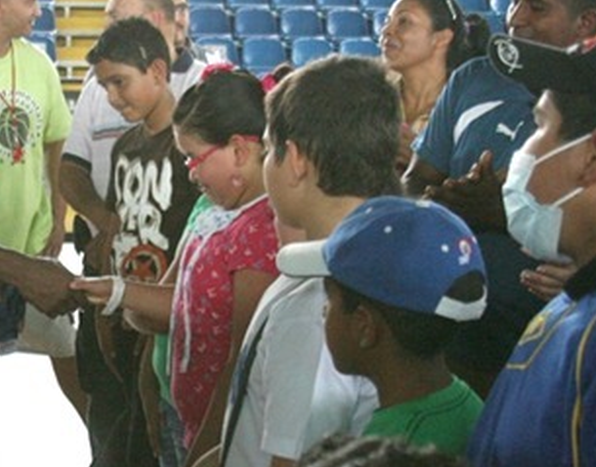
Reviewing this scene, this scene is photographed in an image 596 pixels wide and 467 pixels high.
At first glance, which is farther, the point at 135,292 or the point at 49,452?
the point at 49,452

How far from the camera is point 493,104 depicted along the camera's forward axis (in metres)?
2.76

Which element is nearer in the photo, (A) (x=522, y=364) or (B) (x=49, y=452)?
(A) (x=522, y=364)

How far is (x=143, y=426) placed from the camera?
3107 mm

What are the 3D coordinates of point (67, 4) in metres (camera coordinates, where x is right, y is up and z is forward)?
(-2.15, 2.13, 12.18)

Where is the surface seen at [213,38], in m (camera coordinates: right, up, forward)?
(-0.70, 1.63, 10.91)

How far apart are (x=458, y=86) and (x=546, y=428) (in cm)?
155

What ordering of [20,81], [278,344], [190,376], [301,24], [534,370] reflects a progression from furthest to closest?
[301,24], [20,81], [190,376], [278,344], [534,370]

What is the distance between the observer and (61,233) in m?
4.68

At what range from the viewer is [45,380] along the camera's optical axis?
5.96 meters

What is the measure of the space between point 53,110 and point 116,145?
3.05ft

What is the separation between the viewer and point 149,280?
336 centimetres

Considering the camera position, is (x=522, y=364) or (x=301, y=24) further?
(x=301, y=24)

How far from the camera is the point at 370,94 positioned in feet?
6.58

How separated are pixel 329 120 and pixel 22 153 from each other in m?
2.51

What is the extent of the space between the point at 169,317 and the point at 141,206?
0.83 metres

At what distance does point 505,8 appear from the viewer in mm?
11922

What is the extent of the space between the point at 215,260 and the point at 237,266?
0.06 m

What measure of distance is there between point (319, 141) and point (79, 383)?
8.67 feet

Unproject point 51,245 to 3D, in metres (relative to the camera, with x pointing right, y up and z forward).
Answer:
(-0.88, -0.04, 4.62)

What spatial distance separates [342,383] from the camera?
1.91 metres

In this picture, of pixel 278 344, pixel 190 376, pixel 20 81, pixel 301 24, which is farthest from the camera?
pixel 301 24

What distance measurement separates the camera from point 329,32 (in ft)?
37.4
